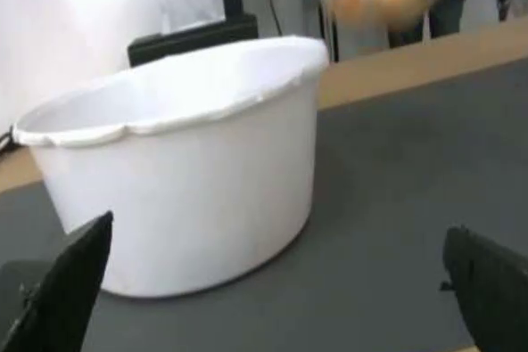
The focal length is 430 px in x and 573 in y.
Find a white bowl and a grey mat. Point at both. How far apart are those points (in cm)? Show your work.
White bowl: pixel (190, 177), depth: about 23.6 cm
Grey mat: pixel (441, 186), depth: about 32.8 cm
Offset across the image: about 17.9 cm
Depth offset = 32.8 - 23.6 = 9.2 cm
Total distance = sqrt(offset across the image^2 + depth offset^2) = sqrt(17.9^2 + 9.2^2) = 20.1 cm
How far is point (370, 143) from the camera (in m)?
0.424
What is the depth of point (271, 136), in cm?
24.6
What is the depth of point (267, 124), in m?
0.242
